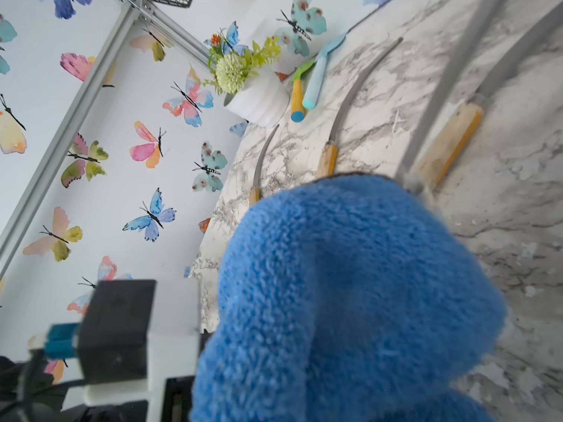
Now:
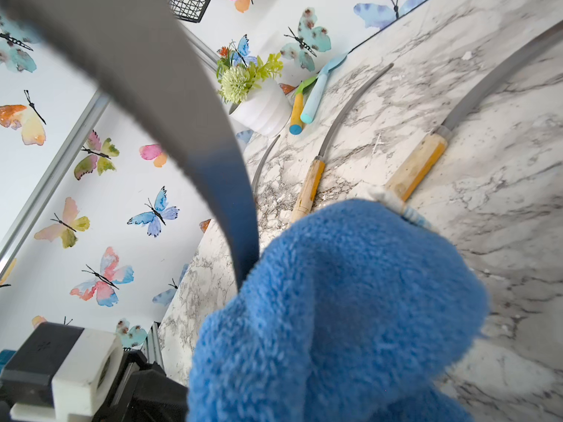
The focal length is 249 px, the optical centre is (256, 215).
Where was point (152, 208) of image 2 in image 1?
[148, 212]
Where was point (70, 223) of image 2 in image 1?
[62, 234]
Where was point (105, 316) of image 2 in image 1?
hidden
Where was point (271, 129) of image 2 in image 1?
[269, 119]
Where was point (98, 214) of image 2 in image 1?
[90, 222]
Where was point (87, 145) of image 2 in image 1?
[73, 150]
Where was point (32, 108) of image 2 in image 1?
[9, 114]
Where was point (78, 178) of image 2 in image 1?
[65, 186]
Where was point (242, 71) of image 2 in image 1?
[238, 58]
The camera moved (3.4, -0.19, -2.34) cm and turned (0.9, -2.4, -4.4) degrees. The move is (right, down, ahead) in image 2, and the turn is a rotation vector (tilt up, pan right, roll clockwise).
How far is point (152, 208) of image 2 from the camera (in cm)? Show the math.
Match in image 1: (148, 212)
Lens distortion: small
Without the rotation = (148, 212) rotated by (-0.9, 2.4, 4.4) degrees = (161, 208)
Shift in x = 161 - 152 = 9 px, too small to triangulate
Estimated depth ≈ 74.2 cm
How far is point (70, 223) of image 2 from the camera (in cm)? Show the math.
Match in image 1: (62, 234)
Lens distortion: small
Without the rotation = (62, 234) rotated by (-0.9, 2.4, 4.4) degrees = (77, 223)
Shift in x = 77 - 70 = 7 px, too small to triangulate
Estimated depth ≈ 65.7 cm
